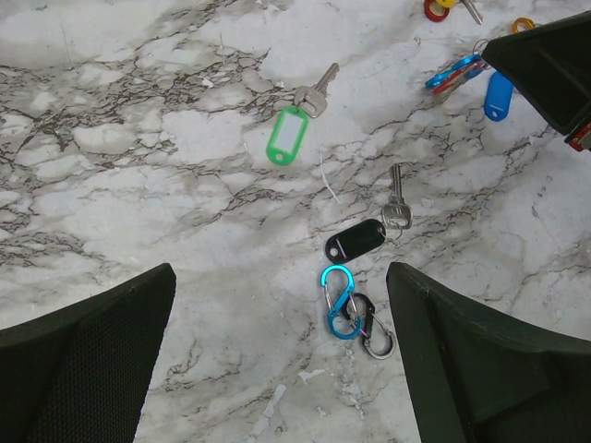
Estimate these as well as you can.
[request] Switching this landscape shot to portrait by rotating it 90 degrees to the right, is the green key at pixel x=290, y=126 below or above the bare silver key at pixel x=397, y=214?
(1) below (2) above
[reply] (2)
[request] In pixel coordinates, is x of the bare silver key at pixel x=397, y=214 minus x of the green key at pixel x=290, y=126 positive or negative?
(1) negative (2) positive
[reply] (2)
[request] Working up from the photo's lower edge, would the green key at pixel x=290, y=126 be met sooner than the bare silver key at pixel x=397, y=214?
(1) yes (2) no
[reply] (2)
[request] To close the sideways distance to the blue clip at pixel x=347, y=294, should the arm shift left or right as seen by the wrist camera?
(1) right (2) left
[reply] (1)
